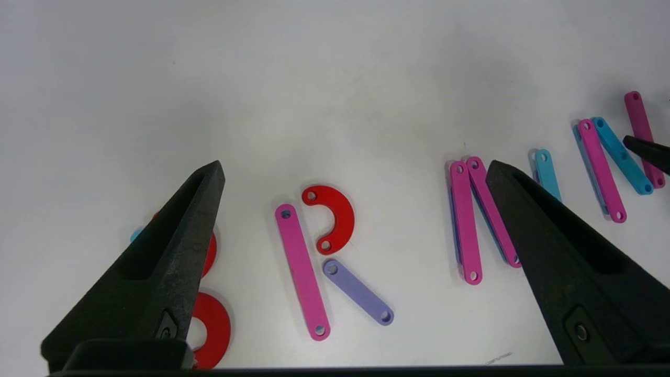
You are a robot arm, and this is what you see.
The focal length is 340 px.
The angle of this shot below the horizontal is 76 degrees.
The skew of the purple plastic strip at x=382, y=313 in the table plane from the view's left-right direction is 41 degrees.
